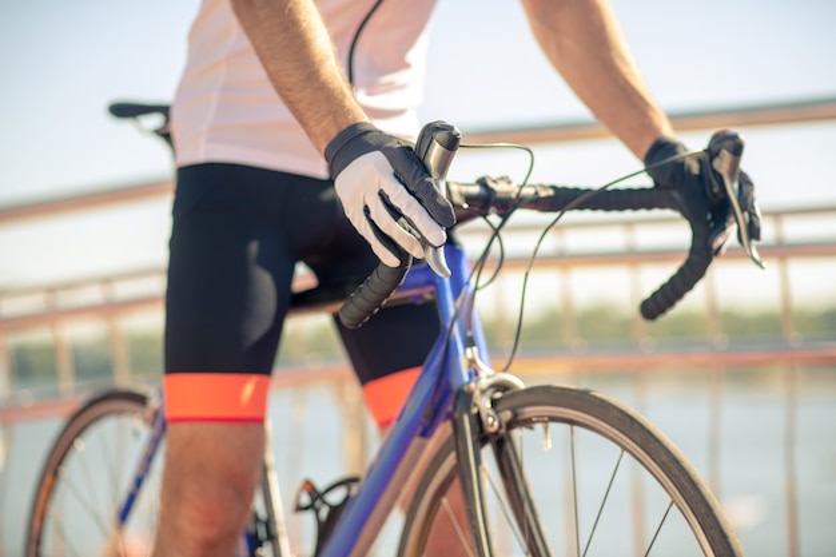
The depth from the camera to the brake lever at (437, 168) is 1.79 m.
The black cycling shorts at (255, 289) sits 2.15 m from the camera.
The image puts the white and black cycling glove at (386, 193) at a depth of 1.79 m.
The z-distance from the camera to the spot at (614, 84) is 2.28 m.
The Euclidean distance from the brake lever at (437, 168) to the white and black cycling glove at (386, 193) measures 0.06 m.
